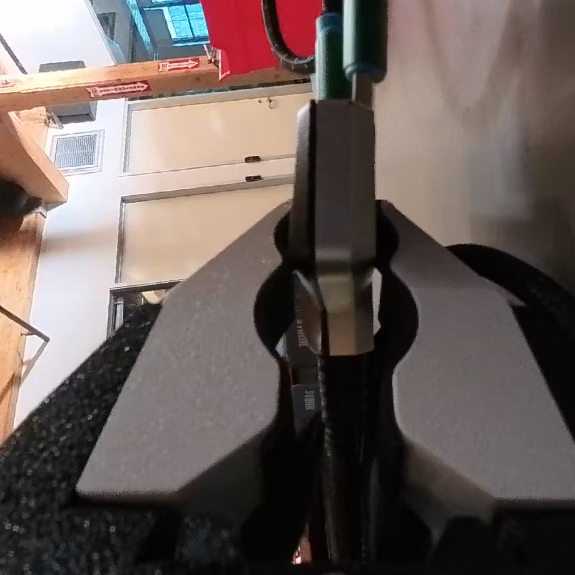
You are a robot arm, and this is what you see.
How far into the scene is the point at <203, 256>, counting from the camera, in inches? 183.0
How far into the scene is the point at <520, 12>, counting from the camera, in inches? 4.1
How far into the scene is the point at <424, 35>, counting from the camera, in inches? 7.0
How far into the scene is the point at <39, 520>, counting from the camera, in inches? 2.6
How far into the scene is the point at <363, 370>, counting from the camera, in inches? 4.8
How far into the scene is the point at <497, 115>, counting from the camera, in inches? 4.9
